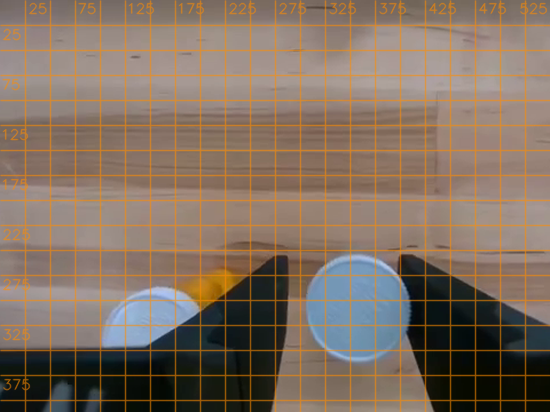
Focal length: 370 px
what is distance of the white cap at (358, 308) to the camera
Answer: 3.3 inches
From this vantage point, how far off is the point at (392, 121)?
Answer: 5.9 inches
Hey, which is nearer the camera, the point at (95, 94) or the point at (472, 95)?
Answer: The point at (472, 95)
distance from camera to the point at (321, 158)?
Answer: 6.0 inches
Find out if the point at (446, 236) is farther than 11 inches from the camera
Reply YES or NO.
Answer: NO
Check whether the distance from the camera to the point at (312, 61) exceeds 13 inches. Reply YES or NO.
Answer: NO
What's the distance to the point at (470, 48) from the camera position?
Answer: 5.7 inches
